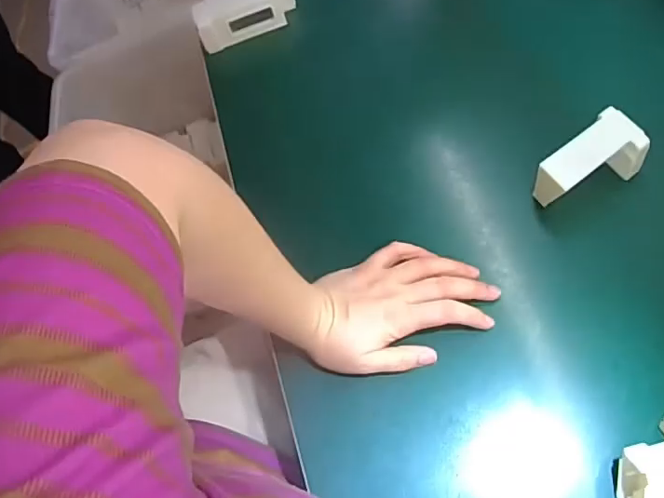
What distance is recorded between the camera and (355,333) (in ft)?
1.437

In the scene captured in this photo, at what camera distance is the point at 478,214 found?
50.4 cm

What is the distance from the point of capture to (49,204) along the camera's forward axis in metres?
0.198

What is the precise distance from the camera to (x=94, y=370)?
5.72 inches

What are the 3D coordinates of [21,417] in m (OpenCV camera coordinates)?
(-0.075, 0.043, 0.122)

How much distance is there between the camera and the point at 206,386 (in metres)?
0.547

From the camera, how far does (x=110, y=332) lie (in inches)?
6.48

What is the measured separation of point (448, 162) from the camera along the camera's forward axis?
53.4cm

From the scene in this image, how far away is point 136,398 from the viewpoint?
15.5cm

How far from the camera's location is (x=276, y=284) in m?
0.394
